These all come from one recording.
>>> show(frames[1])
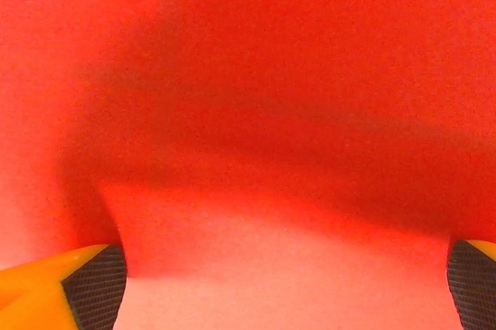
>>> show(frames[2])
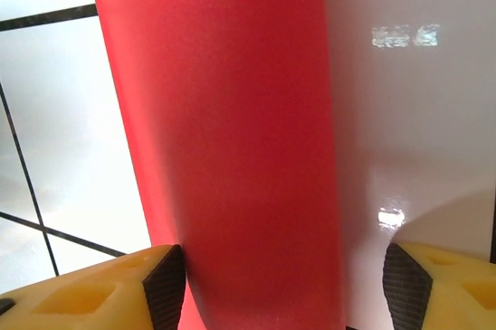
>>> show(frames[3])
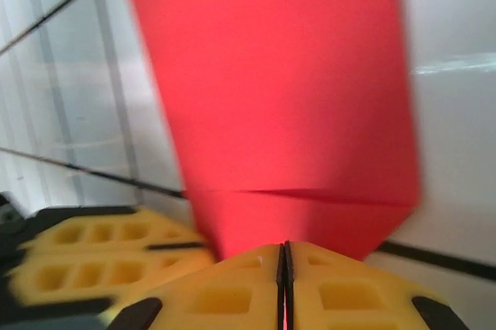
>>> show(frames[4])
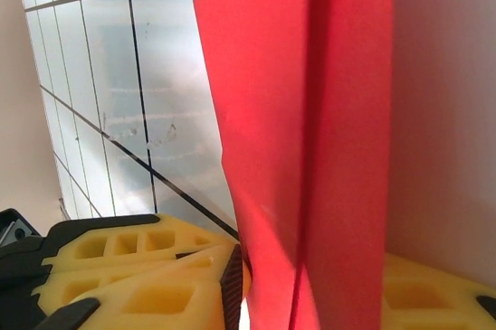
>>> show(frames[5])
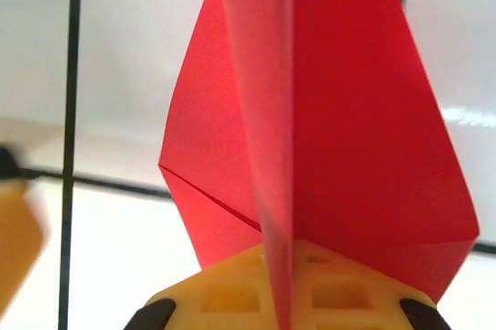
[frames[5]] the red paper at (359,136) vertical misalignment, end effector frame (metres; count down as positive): -0.03
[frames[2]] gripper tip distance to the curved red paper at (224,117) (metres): 0.04
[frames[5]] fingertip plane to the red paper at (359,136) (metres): 0.02
